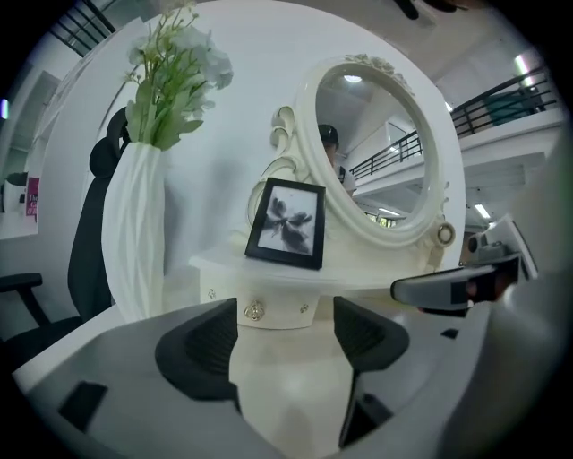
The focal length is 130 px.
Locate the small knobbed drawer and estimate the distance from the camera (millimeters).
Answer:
(277, 313), 164 millimeters

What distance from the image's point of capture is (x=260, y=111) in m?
0.29

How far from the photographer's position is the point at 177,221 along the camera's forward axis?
11.61 inches

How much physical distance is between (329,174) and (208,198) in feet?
0.93

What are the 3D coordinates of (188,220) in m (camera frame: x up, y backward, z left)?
(0.026, -0.297, 0.246)

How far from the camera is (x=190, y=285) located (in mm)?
208

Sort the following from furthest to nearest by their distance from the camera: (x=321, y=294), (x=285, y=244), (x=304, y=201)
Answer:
1. (x=304, y=201)
2. (x=285, y=244)
3. (x=321, y=294)

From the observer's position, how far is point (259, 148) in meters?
0.30

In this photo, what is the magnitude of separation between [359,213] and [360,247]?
81 mm

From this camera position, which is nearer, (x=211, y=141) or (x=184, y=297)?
(x=184, y=297)

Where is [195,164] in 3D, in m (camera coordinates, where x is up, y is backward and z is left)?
(0.170, -0.290, 0.233)

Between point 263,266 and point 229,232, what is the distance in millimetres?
153

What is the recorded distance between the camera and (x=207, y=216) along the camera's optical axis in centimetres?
30.0

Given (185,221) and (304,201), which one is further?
(185,221)

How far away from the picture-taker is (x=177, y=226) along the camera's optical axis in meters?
0.29

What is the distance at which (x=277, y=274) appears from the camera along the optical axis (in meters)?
0.15

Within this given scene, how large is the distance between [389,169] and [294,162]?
3.28 meters

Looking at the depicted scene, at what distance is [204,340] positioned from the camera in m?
0.05
